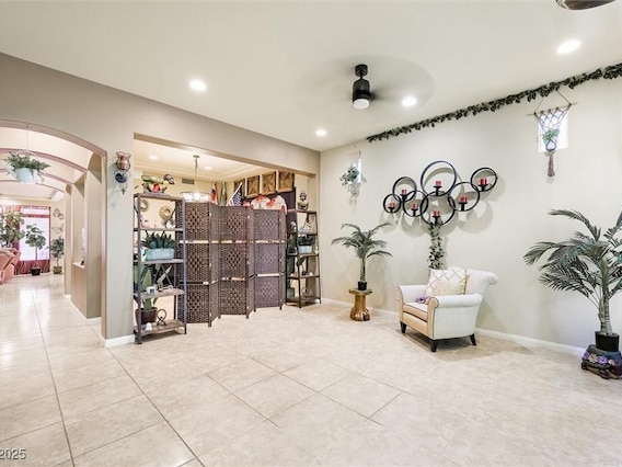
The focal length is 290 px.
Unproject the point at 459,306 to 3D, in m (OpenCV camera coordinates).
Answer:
(1.75, 0.86, 3.43)

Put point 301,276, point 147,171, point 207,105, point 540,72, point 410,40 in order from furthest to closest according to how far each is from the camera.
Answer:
1. point 147,171
2. point 301,276
3. point 207,105
4. point 540,72
5. point 410,40

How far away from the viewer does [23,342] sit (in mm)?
3803

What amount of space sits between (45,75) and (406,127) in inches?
189

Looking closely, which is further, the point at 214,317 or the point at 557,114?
the point at 214,317

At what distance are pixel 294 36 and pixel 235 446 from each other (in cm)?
334

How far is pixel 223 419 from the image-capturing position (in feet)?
7.06

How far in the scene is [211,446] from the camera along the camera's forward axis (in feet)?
6.14

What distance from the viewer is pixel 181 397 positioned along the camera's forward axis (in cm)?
246

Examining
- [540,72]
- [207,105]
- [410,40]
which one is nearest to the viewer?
[410,40]

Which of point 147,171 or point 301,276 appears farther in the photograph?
point 147,171

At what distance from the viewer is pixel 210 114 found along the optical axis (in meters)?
4.42

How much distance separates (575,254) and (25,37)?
5663mm

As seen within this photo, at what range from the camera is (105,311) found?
3.63 meters

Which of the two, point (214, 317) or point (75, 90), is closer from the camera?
point (75, 90)

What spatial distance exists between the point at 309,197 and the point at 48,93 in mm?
4400

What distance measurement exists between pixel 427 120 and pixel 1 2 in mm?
4882

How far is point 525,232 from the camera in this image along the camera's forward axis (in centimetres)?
374

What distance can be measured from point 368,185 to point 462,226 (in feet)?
6.05

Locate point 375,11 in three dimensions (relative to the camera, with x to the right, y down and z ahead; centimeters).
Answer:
(54, -187, 245)

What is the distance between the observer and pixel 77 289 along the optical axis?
220 inches

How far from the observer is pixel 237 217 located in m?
5.22

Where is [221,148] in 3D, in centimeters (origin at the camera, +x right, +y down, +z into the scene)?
(-142, -136, 469)
